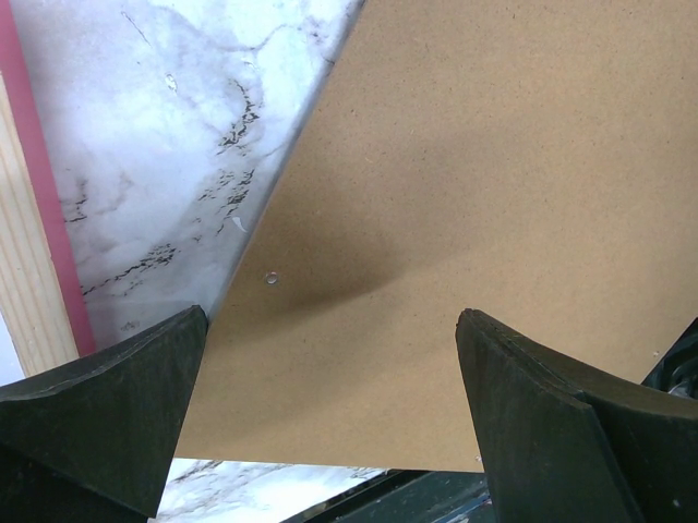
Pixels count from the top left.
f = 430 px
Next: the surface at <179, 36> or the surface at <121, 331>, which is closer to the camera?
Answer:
the surface at <179, 36>
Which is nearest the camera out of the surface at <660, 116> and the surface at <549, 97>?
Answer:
the surface at <549, 97>
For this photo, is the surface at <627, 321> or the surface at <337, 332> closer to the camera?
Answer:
the surface at <337, 332>
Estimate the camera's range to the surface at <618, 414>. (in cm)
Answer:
6 centimeters
